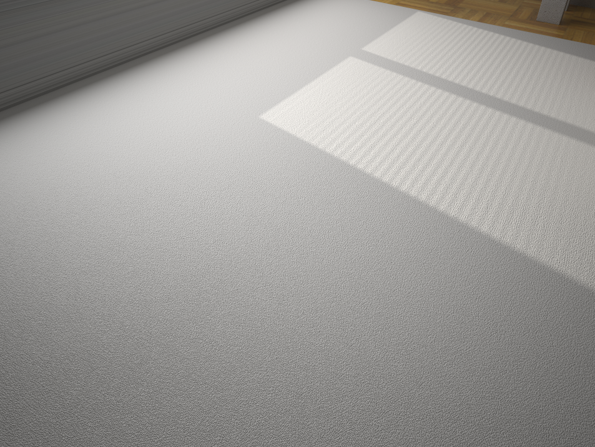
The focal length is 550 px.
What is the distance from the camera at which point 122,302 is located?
5.87ft

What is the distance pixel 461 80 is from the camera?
11.7 feet

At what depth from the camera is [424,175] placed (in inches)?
101

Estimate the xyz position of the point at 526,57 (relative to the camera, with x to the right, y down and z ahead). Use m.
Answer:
(1.71, -1.23, 4.04)

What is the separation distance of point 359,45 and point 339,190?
79.3 inches

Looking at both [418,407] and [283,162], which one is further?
[283,162]

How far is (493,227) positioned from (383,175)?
539 mm

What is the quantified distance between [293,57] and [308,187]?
1.61 metres

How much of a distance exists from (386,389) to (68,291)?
1.04 m

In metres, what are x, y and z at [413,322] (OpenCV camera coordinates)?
(0.37, 0.32, 1.81)

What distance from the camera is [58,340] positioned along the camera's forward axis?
1650mm

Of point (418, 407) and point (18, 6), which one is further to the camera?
point (18, 6)

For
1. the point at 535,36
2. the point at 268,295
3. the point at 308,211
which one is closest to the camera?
the point at 268,295

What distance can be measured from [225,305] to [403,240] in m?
0.75

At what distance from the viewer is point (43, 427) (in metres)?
1.43

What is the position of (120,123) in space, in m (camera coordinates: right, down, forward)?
(-0.90, -0.50, 2.75)

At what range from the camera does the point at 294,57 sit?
12.2ft

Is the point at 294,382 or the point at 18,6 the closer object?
the point at 294,382

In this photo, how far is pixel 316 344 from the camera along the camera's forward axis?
67.3 inches

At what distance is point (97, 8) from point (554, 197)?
2.61 meters

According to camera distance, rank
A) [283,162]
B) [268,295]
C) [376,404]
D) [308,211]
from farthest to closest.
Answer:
[283,162] → [308,211] → [268,295] → [376,404]

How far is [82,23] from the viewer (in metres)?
3.00

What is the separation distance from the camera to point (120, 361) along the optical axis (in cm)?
161
